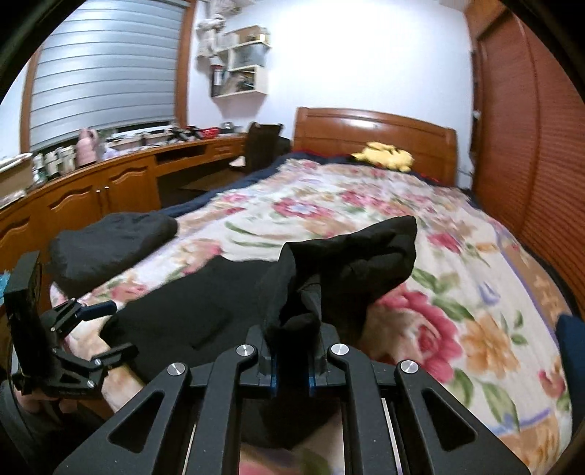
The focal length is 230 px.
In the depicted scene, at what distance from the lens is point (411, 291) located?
0.35 m

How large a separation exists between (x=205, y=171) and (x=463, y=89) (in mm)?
2083

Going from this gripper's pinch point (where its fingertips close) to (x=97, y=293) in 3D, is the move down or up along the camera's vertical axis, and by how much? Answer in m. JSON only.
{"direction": "down", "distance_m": 0.065}

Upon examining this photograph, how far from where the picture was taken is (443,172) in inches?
55.14

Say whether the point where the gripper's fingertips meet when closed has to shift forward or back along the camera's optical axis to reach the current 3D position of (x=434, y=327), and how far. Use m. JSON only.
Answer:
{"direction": "forward", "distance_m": 0.145}

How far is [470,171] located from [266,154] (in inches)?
60.89

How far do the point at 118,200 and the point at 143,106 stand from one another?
33.77 inches

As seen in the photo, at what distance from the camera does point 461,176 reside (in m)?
1.39

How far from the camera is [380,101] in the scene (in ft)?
4.71

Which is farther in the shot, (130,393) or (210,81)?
(210,81)

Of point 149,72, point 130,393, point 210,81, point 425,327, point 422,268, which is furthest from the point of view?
point 210,81

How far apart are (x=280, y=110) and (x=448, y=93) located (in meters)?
1.39

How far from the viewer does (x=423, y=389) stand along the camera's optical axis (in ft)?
0.16

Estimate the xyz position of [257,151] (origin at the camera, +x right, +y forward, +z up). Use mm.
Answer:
(-218, 1366, 578)

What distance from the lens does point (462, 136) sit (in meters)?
1.27

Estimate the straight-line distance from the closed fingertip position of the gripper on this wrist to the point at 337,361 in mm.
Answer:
62

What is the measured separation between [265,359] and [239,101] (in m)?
2.22

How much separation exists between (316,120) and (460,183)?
4.042ft

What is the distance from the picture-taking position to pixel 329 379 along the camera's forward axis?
0.208 ft

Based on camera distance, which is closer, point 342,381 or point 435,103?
point 342,381

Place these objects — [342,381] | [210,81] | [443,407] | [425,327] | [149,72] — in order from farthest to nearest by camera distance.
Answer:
1. [210,81]
2. [149,72]
3. [425,327]
4. [342,381]
5. [443,407]

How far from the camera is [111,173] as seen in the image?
0.84m

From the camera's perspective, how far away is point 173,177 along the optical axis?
1296 millimetres

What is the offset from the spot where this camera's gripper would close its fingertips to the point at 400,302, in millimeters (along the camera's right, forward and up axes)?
(167, 202, -56)

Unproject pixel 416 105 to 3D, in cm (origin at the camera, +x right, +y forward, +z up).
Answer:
(92.6, 133.9, 103.4)

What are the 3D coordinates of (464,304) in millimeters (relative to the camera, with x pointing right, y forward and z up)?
(293, 308, -104)

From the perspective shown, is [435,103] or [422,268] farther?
[435,103]
